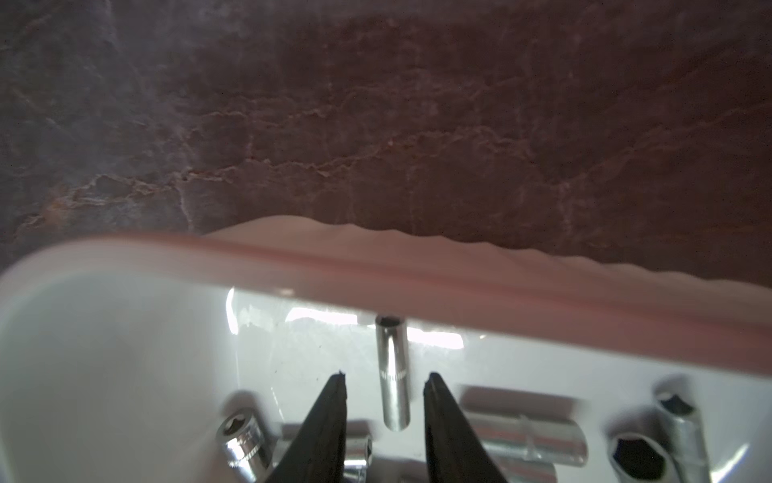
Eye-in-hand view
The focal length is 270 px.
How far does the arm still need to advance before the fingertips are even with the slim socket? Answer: 0.012 metres
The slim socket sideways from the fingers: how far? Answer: Right: 0.004 metres
